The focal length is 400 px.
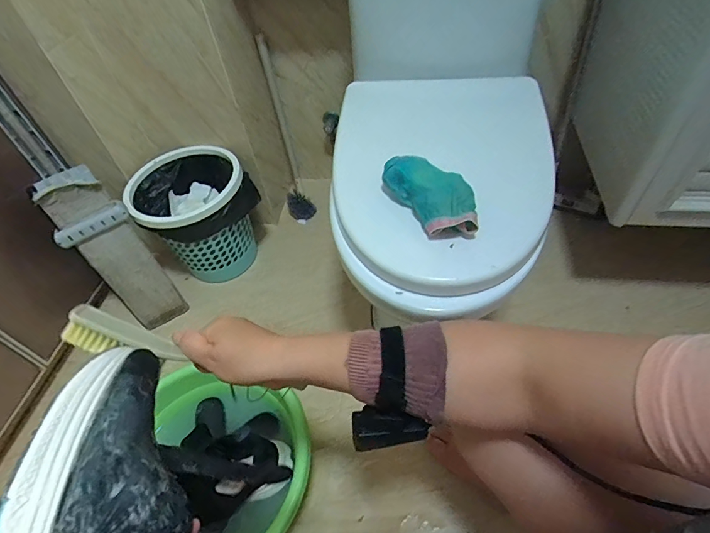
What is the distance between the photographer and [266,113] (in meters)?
1.050

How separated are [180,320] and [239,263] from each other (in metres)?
0.203

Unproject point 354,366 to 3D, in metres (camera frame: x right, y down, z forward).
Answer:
(-0.001, 0.087, 0.350)

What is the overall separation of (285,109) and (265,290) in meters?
0.489

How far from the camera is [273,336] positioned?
38.4cm

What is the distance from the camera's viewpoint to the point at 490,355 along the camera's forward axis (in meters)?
0.331

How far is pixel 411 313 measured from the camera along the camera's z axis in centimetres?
53.3

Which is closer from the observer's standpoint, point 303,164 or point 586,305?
point 586,305

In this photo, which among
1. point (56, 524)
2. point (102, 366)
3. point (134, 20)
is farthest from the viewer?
point (134, 20)

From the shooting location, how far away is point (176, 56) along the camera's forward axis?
2.736 ft

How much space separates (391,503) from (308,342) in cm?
51.4

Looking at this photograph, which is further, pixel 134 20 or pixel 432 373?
pixel 134 20

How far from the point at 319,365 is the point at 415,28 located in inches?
33.53

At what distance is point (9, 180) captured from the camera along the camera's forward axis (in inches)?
33.49

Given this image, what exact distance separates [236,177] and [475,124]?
0.530 m

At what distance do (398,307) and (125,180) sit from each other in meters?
0.775

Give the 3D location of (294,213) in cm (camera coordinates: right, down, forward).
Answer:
(-17.6, -15.6, 117.0)

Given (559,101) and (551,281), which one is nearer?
(551,281)

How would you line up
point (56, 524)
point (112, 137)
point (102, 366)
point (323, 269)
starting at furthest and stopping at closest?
point (323, 269), point (112, 137), point (102, 366), point (56, 524)

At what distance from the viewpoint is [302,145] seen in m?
1.141

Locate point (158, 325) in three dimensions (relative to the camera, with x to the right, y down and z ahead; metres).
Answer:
(-0.485, 0.147, 0.985)

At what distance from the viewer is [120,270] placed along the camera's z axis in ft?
2.913

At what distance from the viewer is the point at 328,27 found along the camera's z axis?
2.940 feet
